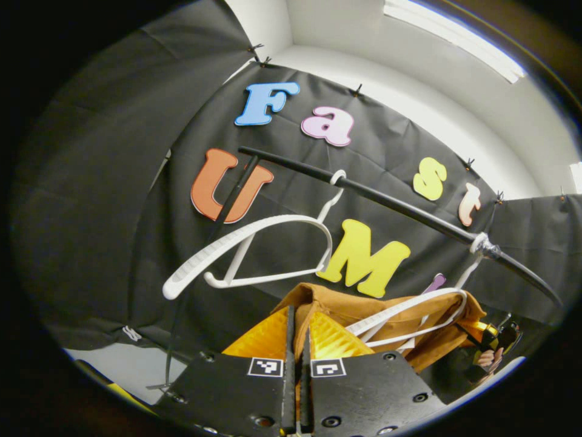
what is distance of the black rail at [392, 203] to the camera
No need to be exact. The z-distance from the camera to the black rail at [392, 203] is 0.22 metres.
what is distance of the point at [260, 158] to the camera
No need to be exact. The z-distance from the camera to the point at [260, 158] is 0.33 metres.
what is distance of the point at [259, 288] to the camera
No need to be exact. The z-distance from the camera to the point at [259, 288] is 0.68 metres.
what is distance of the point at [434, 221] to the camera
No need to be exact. The z-distance from the camera to the point at [434, 221] is 0.19 metres.
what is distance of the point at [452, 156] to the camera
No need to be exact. The z-distance from the camera to the point at [452, 156] is 0.69 metres.
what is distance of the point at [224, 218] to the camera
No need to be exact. The z-distance from the camera to the point at [224, 218] is 0.34 metres.
